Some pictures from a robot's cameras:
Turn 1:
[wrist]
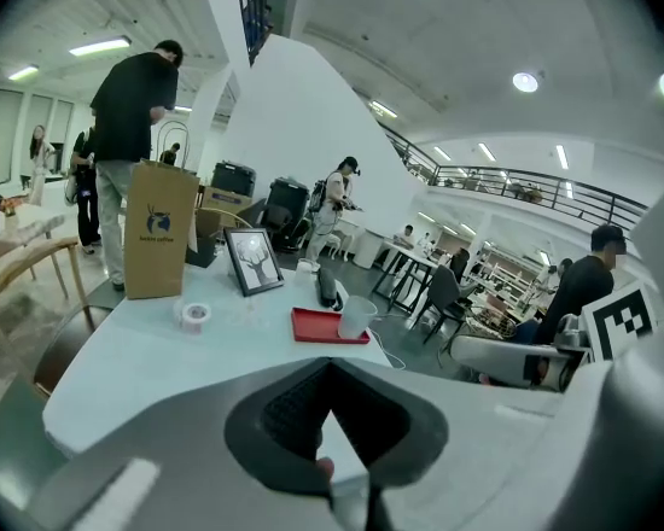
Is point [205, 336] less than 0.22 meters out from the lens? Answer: Nope
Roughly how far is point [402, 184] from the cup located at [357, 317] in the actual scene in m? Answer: 3.81 meters
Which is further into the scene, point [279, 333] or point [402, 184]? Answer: Point [402, 184]
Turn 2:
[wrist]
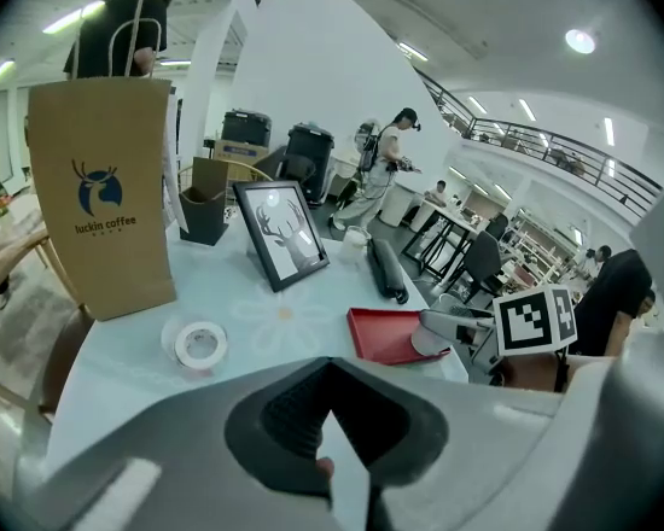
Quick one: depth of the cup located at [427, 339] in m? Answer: 0.27 meters
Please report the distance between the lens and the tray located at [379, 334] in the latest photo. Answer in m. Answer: 0.30 meters
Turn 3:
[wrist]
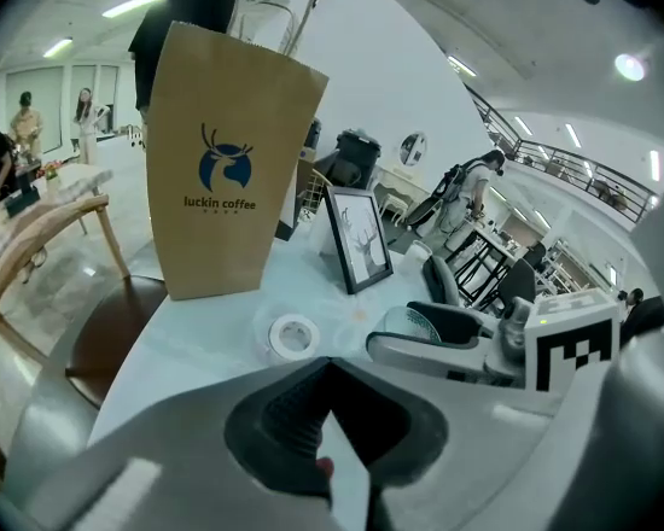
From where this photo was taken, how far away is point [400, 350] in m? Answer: 0.12 meters
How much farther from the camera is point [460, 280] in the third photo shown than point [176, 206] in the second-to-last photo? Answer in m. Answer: 2.04 meters
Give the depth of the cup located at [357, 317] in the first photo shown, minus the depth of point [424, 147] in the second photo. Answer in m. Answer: -2.32 meters
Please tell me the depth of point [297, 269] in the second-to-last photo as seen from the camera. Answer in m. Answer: 0.34 meters
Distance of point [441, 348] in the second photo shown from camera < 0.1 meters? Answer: Nope
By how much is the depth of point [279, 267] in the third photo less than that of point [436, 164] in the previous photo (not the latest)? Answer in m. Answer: 2.63 meters
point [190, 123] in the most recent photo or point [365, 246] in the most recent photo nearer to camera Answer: Point [190, 123] in the most recent photo
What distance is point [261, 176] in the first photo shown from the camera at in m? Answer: 2.70 meters
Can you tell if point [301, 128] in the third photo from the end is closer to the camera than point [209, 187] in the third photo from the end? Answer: Nope
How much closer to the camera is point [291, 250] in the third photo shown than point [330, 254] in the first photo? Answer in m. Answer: 3.00 meters
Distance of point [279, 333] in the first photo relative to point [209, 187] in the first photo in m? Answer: 2.41 meters
